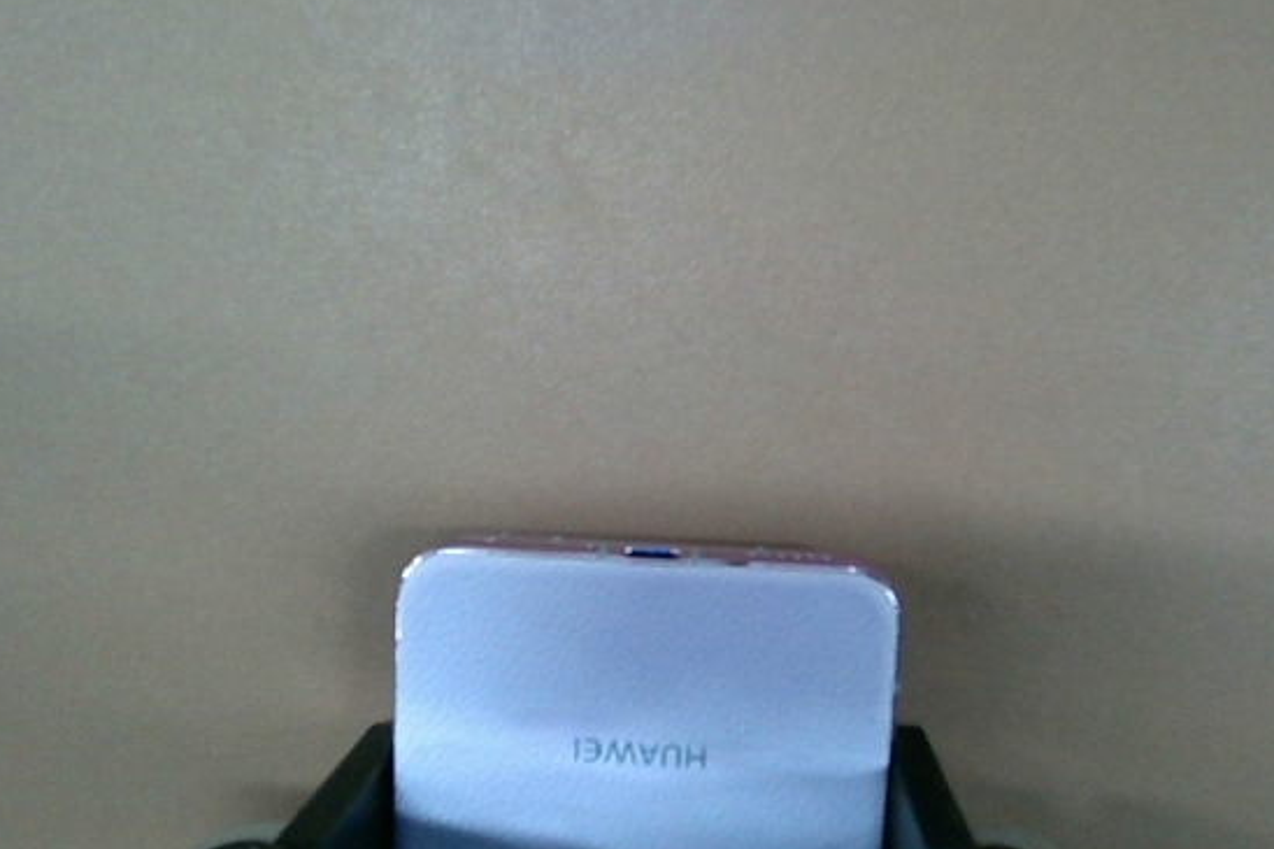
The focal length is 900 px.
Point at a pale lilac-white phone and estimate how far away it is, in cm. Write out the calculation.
Position in the image: (647, 729)
Opposite edges: (395, 760), (888, 768)
Apparent size = sqrt((888 - 395)**2 + (768 - 760)**2) = 493 px
Physical size ~ 7.3 cm
Distance from the camera = focal length * physical size / apparent size = 900 * 7.3 / 493 = 13.3 cm
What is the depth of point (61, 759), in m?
0.147
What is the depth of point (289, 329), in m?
0.144
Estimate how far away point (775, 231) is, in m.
0.146
